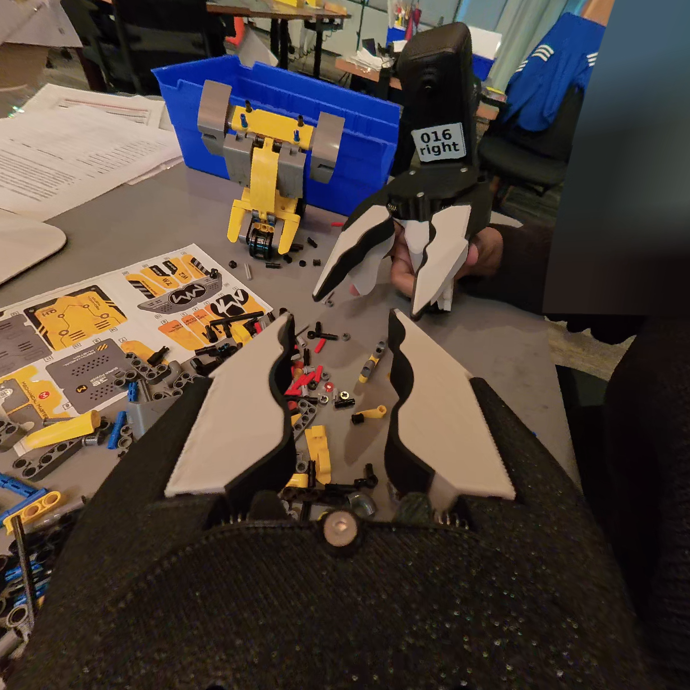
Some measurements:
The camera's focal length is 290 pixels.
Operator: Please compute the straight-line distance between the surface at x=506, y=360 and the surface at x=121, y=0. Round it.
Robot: 2.11 meters.
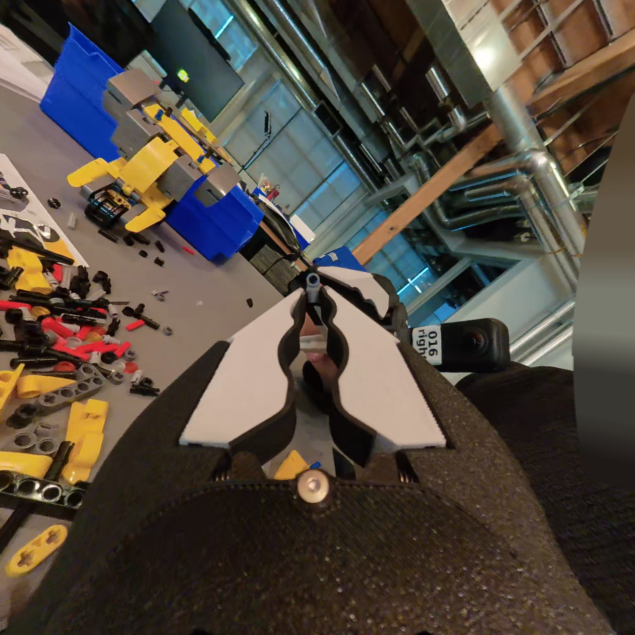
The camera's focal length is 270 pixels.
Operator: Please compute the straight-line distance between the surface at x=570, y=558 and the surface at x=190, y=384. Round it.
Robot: 0.26 meters.
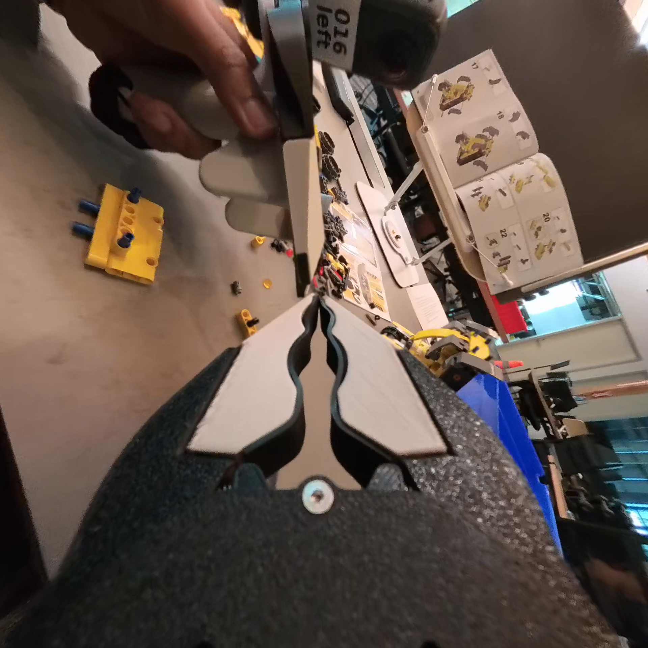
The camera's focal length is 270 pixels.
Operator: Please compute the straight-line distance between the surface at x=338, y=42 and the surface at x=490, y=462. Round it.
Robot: 0.23 meters.
